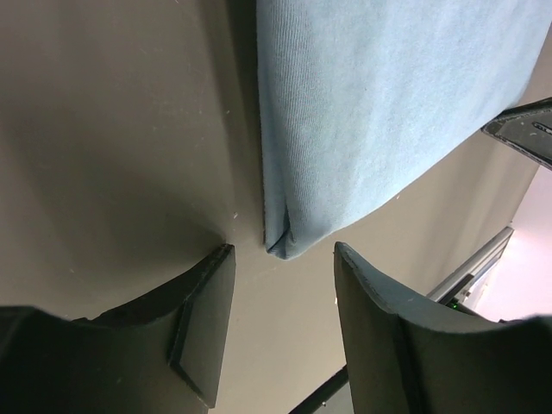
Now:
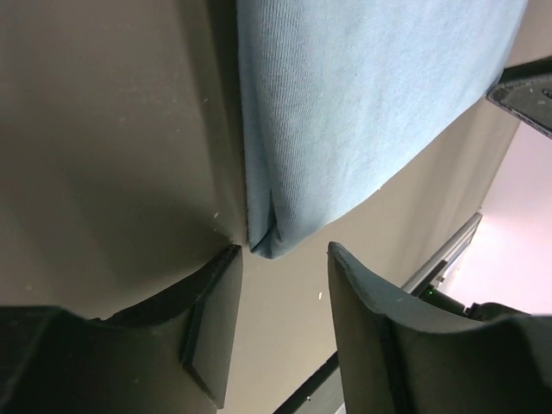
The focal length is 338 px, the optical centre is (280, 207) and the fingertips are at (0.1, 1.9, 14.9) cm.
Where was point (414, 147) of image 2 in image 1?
[430, 158]
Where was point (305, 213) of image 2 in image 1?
[316, 216]
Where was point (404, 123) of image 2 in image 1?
[418, 134]
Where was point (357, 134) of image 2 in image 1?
[368, 144]
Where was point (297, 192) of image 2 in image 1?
[308, 197]
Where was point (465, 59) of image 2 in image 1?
[482, 73]
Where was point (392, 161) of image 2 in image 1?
[407, 171]
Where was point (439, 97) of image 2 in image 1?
[455, 110]
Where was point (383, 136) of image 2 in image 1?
[396, 147]
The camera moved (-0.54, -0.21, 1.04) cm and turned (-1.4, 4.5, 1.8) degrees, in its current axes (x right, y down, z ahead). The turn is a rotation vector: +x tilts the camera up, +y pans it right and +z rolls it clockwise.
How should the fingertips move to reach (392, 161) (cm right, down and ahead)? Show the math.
In image 1: (407, 171)
Lens distortion: small, but the shift is too small to rely on once the turn is undone
Estimated depth ≈ 18.5 cm
Right of the camera = (x - centre x) * depth / focal length = (392 - 280) * 18.5 / 338 = 6.1 cm
Down from the camera = (y - centre y) * depth / focal length = (161 - 207) * 18.5 / 338 = -2.5 cm
Offset = (right, down, depth) - fingertips = (6.1, -2.5, 18.5) - (0.1, 1.9, 14.9) = (6.0, -4.4, 3.6) cm
Between the fingers? no
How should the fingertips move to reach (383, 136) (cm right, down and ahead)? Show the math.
In image 1: (396, 147)
Lens distortion: small
With the camera's turn undone = (396, 147) rotated by (1.4, -4.5, -1.8) degrees = (366, 137)
Disparity in x = 366 - 383 = -17 px
Pixels from centre = 366 - 280 = 86 px
Depth = (focal length * move right - pixels from centre * move ahead) / disparity = (338 * (-0.54) - 86 * 1.04) / (-17) = (-182.52 - 89.44) / (-17) = -271.96 / (-17) = 16.0 cm
Right of the camera = (x - centre x) * depth / focal length = (383 - 280) * 16.0 / 338 = 4.9 cm
Down from the camera = (y - centre y) * depth / focal length = (136 - 207) * 16.0 / 338 = -3.4 cm
Offset = (right, down, depth) - fingertips = (4.9, -3.4, 16.0) - (0.1, 1.9, 14.9) = (4.8, -5.3, 1.1) cm
Between the fingers? no
